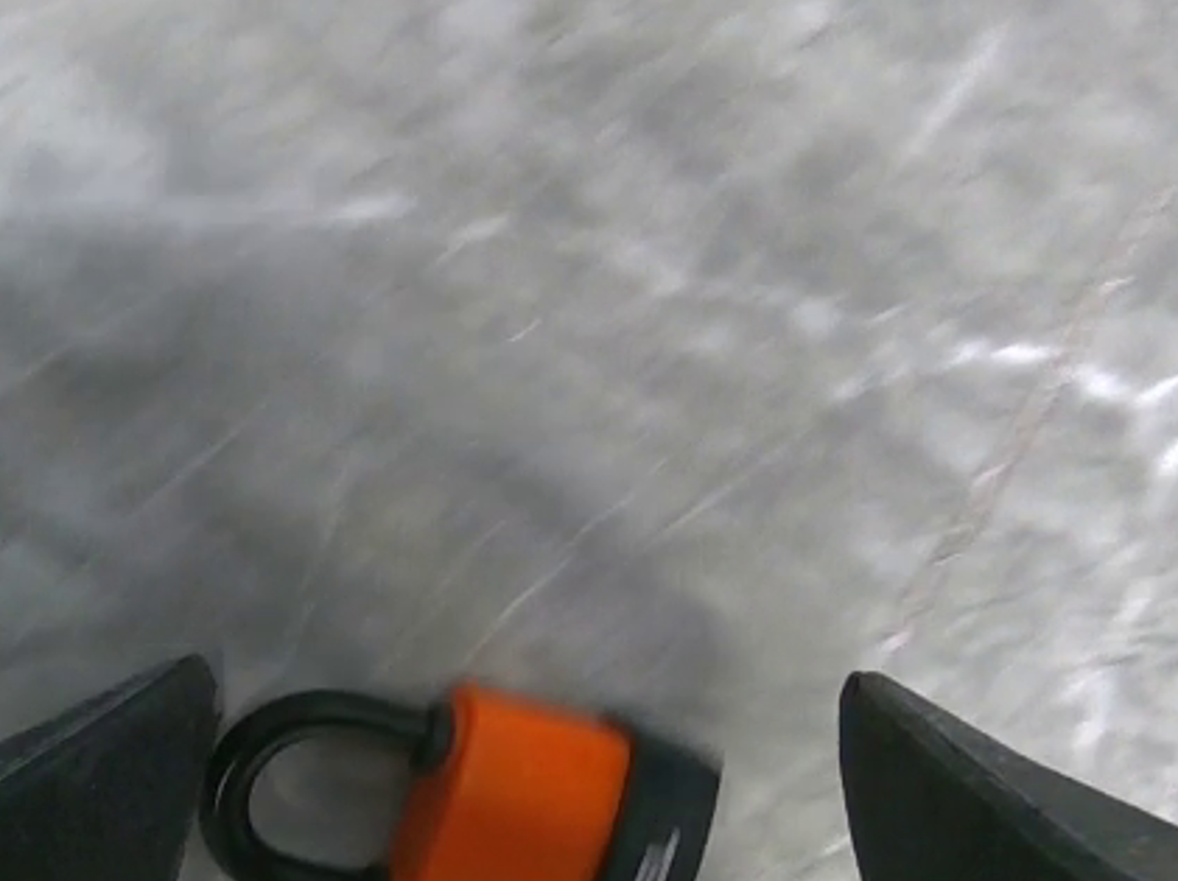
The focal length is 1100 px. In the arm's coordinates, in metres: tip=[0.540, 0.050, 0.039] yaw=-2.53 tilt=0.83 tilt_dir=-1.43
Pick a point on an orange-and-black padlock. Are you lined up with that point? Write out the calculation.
Orange-and-black padlock: at (547, 854)
Going straight down, the gripper lands at: (461, 652)
Error right in the picture: about 0.004 m
Error up in the picture: about -0.025 m
Picture right, in the arm's axes = (cos(yaw), sin(yaw)) = (cos(-2.53), sin(-2.53)) = (-0.819, -0.574)
Picture up, in the arm's axes = (-sin(yaw), cos(yaw)) = (0.574, -0.819)
Move = error right * picture right + error up * picture up = 0.004 * (-0.819, -0.574) + (-0.025) * (0.574, -0.819) = (-0.018, 0.018) m
Target = tip + move = (0.540, 0.050) + (-0.018, 0.018) = (0.522, 0.068) m
Distance to move = sqrt((-0.018)^2 + 0.018^2) = 0.025 m
Lined up (within 0.02 m)? 0.025 >= 0.02, so no
